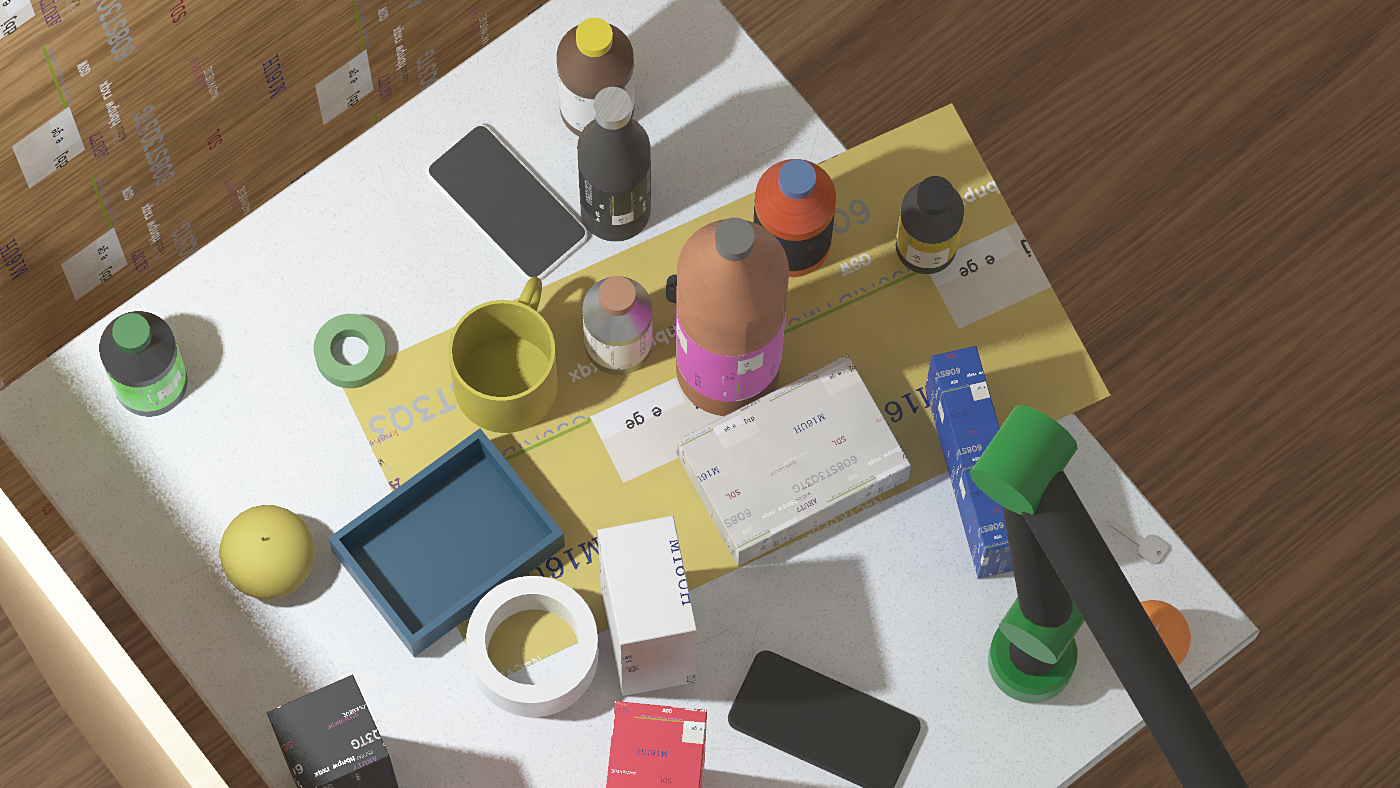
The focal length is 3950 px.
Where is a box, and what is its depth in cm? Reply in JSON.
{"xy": [963, 446], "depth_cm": 320.6}
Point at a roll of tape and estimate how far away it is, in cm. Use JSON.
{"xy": [344, 330], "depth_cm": 330.2}
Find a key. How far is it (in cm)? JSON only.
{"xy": [1144, 545], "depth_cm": 326.6}
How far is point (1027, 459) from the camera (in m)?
2.787
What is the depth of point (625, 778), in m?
2.999
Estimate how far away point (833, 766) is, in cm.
320.0
